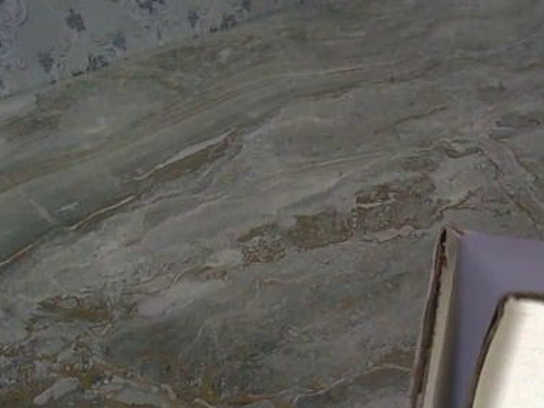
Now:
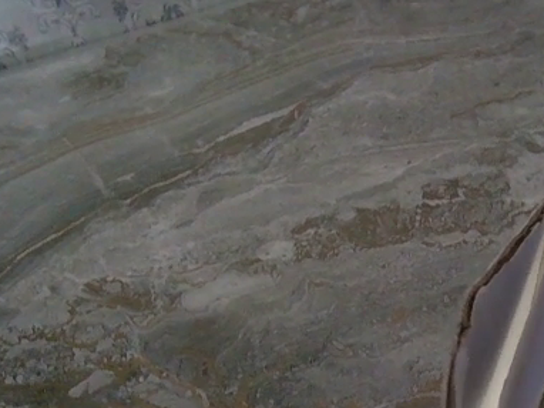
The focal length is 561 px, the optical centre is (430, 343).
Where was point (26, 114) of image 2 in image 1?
out of view
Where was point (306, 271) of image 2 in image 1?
[256, 273]
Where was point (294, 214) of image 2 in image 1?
[238, 226]
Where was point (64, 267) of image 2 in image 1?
[16, 290]
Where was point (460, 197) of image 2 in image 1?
[391, 199]
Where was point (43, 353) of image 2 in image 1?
[3, 368]
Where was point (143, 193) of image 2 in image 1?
[88, 219]
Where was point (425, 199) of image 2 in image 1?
[359, 203]
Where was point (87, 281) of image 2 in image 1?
[41, 300]
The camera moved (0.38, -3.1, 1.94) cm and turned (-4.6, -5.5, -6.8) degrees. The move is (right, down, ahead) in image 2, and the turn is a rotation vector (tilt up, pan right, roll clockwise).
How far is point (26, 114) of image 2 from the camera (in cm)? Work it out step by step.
Match in image 1: out of view, so can't triangulate
Depth ≈ 28.8 cm
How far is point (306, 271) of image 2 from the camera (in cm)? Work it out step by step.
Match in image 1: (256, 273)
Lens distortion: small
Corrected for the turn = (256, 273) rotated by (4.6, 5.5, 6.8) degrees = (323, 212)
Shift in y = 212 - 271 = -59 px
Pixels from centre = 212 - 343 = -131 px
Depth = (focal length · move down - pixels from centre · move ahead) / shift = (561 · (-3.1) - (-131) · 1.94) / (-59) = (-1739.1 - (-254.14)) / (-59) = -1484.96 / (-59) = 25.2 cm
